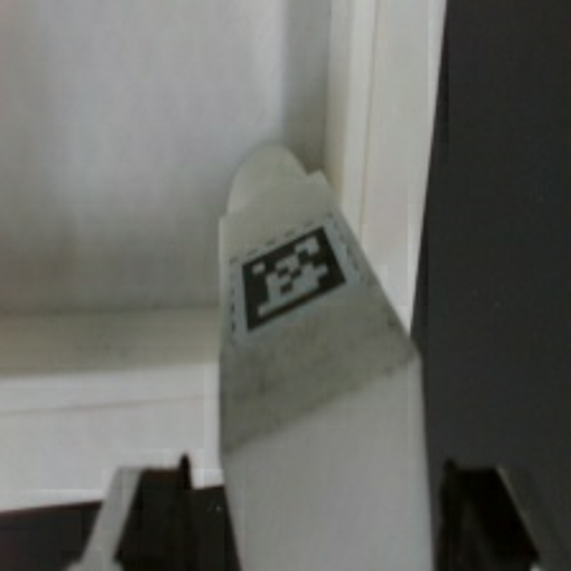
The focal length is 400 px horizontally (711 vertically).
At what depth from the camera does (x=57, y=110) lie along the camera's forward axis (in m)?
0.129

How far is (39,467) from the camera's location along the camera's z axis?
0.126 m

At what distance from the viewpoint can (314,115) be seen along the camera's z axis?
0.144 metres

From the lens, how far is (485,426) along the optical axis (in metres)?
0.197

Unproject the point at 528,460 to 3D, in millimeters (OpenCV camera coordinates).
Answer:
(123, 52, 208)

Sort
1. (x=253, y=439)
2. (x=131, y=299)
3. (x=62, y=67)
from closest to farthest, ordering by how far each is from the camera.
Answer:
(x=253, y=439)
(x=62, y=67)
(x=131, y=299)

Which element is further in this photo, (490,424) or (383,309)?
(490,424)

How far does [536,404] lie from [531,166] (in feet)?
0.236

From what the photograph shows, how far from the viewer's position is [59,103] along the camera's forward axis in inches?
5.06

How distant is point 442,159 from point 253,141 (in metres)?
0.076

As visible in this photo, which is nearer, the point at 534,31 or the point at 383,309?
the point at 383,309

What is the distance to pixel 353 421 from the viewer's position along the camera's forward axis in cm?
6.2

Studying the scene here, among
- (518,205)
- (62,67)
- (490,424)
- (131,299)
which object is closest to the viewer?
(62,67)

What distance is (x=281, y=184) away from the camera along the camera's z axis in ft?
0.397

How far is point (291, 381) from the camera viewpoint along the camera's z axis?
66mm

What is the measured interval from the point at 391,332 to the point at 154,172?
99 mm

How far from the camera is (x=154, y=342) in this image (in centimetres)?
13.6

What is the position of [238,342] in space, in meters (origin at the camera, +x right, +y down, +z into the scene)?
(-0.010, 0.007, 0.077)

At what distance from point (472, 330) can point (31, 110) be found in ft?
0.584

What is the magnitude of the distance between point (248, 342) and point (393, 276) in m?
0.074

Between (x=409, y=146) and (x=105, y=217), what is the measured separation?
0.102 metres

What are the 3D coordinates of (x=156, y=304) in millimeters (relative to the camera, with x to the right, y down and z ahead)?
(-49, 5, 149)

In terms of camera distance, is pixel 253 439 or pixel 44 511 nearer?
pixel 253 439
